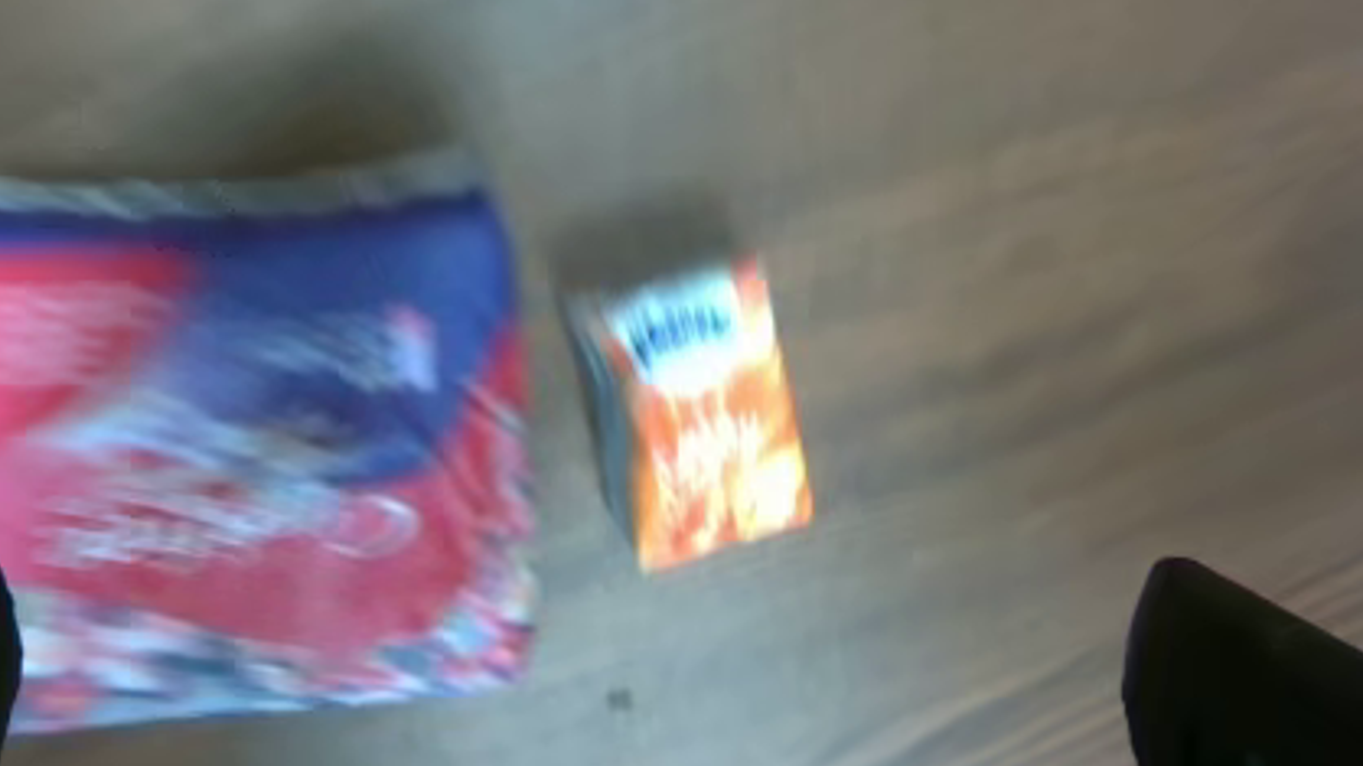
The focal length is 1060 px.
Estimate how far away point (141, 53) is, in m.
0.270
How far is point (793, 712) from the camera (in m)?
0.327
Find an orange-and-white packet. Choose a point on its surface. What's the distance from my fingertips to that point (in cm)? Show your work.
Where the fingertips would meet: at (540, 618), depth: about 9.5 cm
Orange-and-white packet: at (702, 467), depth: about 27.4 cm
Ahead = object depth - fingertip depth = 27.4 - 9.5 = 17.9 cm
Right of the fingertips: about 4.0 cm
Down from the fingertips: about 2.4 cm
Straight-line distance = sqrt(ahead^2 + right^2 + down^2) = sqrt(17.9^2 + 4.0^2 + 2.4^2) = 18.5 cm
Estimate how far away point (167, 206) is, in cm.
23.3
